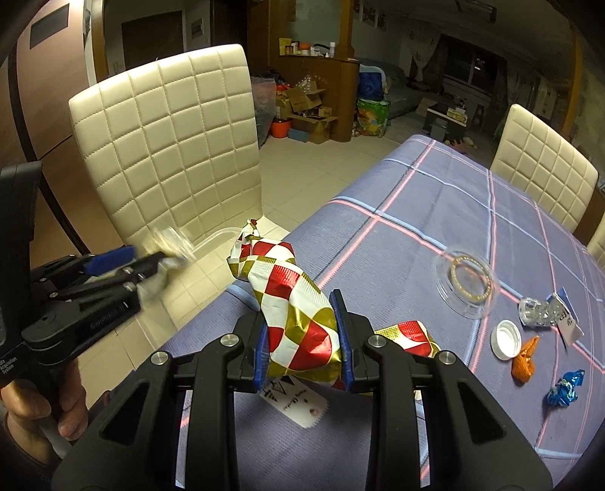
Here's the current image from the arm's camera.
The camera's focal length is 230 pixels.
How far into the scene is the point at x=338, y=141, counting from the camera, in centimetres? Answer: 220.5 cm
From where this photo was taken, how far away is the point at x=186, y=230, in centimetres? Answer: 51.9 cm
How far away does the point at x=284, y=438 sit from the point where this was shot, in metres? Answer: 0.113 m
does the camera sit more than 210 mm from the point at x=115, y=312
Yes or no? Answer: No
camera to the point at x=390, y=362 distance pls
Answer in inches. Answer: 2.5 in
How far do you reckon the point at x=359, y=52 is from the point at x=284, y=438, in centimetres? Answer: 441.0 cm
